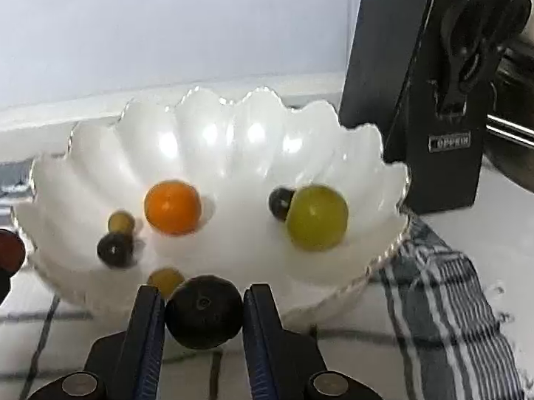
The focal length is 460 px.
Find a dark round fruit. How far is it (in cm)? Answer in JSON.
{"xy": [202, 314], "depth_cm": 11.7}
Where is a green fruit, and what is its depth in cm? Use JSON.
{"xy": [317, 218], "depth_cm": 30.9}
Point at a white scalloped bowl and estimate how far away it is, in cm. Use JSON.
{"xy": [247, 148], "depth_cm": 42.7}
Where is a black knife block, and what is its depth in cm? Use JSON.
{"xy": [395, 61], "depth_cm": 32.1}
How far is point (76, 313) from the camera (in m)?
0.31
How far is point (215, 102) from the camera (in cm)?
43.9
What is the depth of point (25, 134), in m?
0.48
